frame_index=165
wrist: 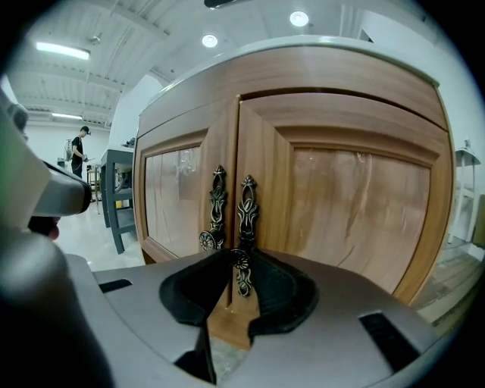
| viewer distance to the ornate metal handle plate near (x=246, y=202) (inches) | 4.4 |
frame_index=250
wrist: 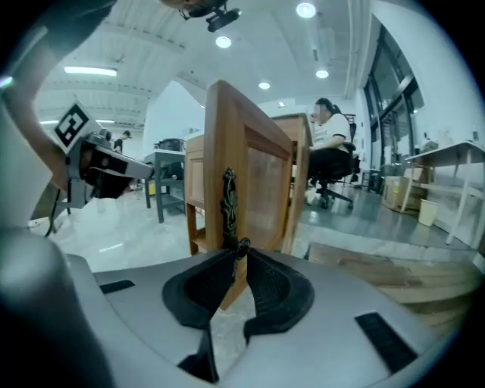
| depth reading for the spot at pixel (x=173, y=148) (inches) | 94.6 |
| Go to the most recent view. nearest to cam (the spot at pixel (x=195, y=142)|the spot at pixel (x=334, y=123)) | spot at pixel (x=195, y=142) |
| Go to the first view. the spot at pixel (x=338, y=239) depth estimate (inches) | 3.3 |
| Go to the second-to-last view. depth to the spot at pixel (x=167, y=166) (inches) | 6.5 |
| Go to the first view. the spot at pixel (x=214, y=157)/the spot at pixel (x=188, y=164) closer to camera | spot at pixel (x=214, y=157) |
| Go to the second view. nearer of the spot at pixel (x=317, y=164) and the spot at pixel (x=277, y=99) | spot at pixel (x=317, y=164) |
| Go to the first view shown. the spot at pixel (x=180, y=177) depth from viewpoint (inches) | 5.9 |
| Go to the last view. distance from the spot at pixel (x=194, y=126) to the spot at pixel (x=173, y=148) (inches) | 78.2 |
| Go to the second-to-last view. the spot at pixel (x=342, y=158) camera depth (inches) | 3.2 |
